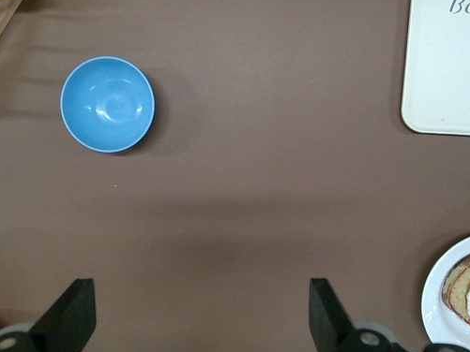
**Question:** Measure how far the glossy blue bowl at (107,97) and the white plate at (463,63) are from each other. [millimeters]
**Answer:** 534mm

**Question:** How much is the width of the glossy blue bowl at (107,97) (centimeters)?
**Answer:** 13.3cm

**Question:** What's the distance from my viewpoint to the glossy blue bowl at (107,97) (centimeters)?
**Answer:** 55.0cm

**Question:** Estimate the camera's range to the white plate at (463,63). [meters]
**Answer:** 0.533m

